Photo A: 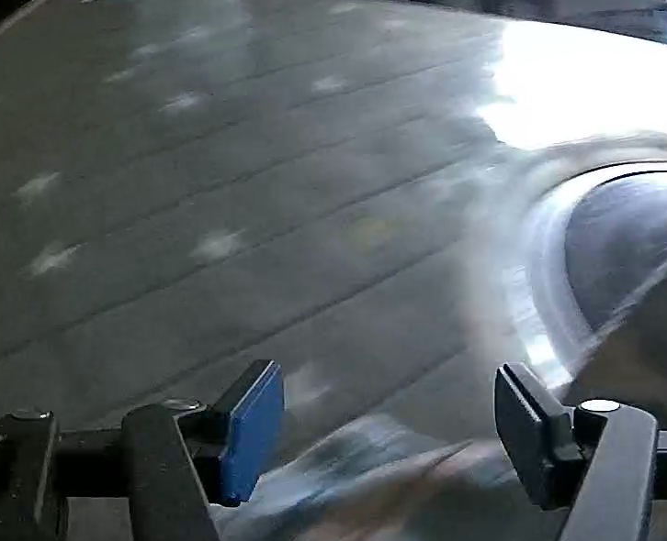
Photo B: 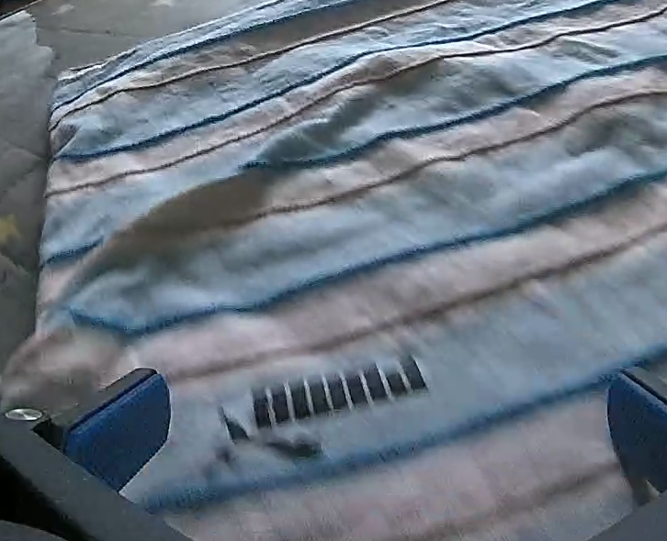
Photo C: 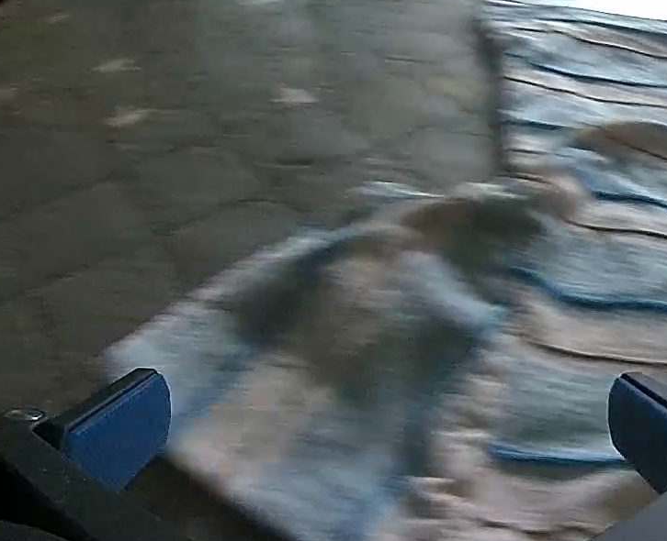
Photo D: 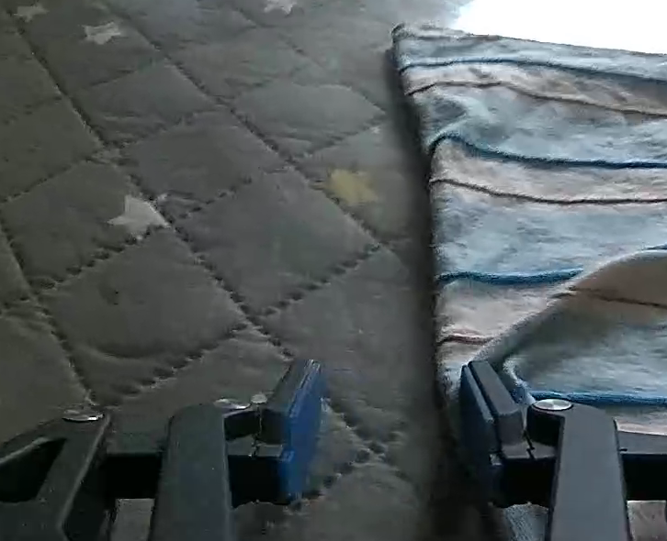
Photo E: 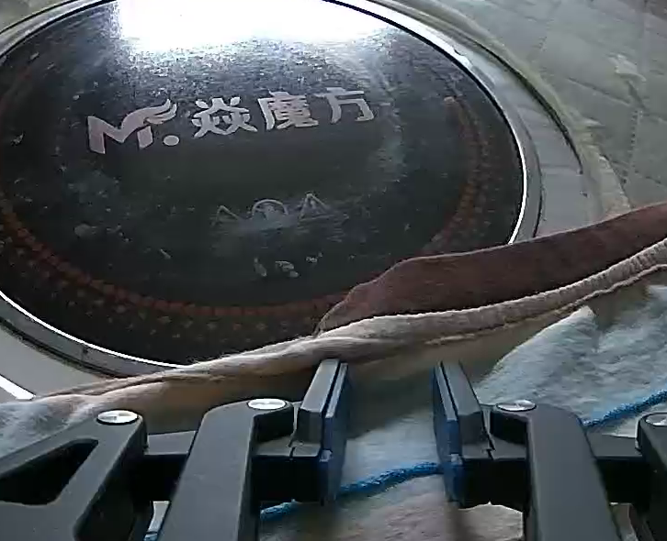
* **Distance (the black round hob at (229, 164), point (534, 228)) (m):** 0.11
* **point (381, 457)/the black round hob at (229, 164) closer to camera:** point (381, 457)
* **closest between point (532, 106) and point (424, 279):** point (424, 279)
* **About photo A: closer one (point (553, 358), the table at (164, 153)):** point (553, 358)
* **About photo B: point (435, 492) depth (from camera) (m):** 0.15
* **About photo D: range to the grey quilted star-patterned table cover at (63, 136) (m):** 0.27
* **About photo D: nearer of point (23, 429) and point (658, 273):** point (23, 429)
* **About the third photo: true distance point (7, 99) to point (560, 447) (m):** 0.35
